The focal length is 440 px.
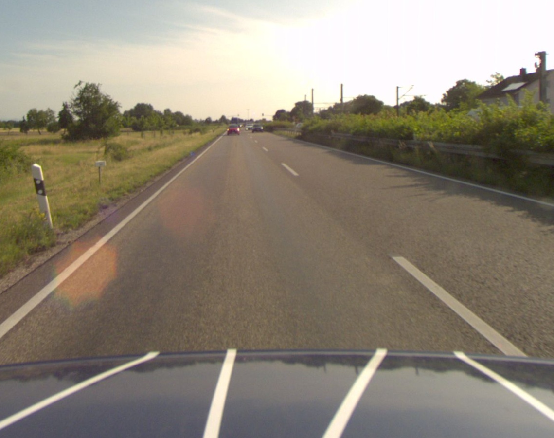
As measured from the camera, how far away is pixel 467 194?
33.3 ft

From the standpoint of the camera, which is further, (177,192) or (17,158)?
(17,158)

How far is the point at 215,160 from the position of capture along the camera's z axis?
2014cm

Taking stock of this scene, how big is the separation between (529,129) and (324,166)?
6.93 metres

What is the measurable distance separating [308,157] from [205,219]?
1296 cm

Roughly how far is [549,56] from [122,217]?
3704 centimetres

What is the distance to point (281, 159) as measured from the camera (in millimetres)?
19752

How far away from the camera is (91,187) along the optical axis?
12.2 meters

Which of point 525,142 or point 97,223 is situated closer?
point 97,223

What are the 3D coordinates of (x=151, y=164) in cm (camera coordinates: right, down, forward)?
(-546, -232, 1848)

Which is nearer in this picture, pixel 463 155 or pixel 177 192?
pixel 177 192

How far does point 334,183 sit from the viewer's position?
12.3 meters

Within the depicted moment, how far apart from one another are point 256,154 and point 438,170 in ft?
36.1

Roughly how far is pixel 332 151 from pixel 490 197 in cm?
1464

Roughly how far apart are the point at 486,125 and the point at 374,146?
6824mm

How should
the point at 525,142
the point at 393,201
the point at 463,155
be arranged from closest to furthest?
the point at 393,201 → the point at 525,142 → the point at 463,155

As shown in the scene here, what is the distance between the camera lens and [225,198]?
10.0 meters

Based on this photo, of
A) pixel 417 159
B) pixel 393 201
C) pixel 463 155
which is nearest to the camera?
pixel 393 201

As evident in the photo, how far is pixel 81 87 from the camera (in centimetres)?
4854

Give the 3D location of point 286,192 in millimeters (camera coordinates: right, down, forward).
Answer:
(161, -665, 10714)

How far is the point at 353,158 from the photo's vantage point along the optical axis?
19.4m

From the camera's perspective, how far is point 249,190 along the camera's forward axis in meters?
11.2

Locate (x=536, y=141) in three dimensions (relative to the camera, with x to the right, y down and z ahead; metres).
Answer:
(5.56, -1.76, 10.08)
